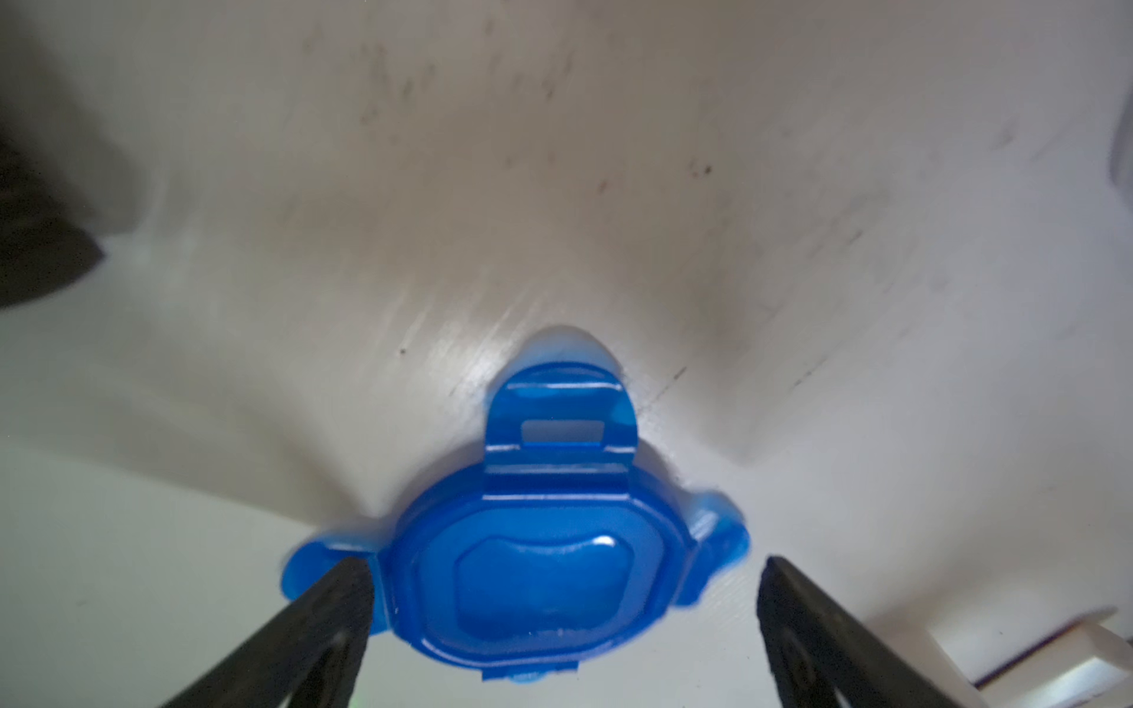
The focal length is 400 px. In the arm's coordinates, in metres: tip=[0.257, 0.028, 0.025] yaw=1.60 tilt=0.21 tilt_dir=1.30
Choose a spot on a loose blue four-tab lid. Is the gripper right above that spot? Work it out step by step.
Loose blue four-tab lid: at (539, 583)
Spot straight below the gripper: (560, 551)
Offset right in the picture ≈ -0.005 m
Offset up in the picture ≈ -0.012 m
Picture right, in the arm's axes = (cos(yaw), sin(yaw)) = (cos(1.60), sin(1.60)) = (-0.029, 1.000)
Picture up, in the arm's axes = (-sin(yaw), cos(yaw)) = (-1.000, -0.029)
Move = offset right * picture right + offset up * picture up = -0.005 * (-0.029, 1.000) + (-0.012) * (-1.000, -0.029) = (0.012, -0.005) m
New position = tip + move = (0.257, 0.028) + (0.012, -0.005) = (0.269, 0.023) m
Distance to move = sqrt(0.012^2 + (-0.005)^2) = 0.013 m
Lined up (within 0.02 m)? 0.013 < 0.02, so yes
